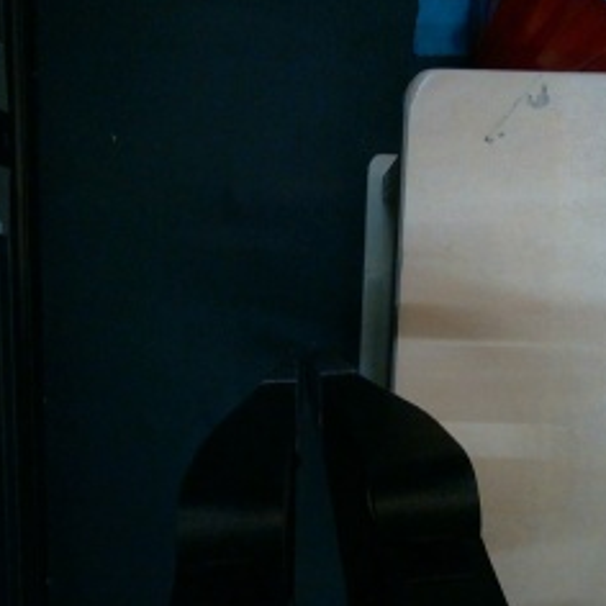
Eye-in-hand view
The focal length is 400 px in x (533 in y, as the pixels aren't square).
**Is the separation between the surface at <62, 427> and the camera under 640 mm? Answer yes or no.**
yes

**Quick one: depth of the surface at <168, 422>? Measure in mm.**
approximately 269 mm

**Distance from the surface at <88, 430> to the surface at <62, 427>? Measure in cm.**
approximately 1.9 cm

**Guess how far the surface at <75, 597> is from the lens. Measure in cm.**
approximately 27.8 cm

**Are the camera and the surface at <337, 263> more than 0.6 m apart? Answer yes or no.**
no

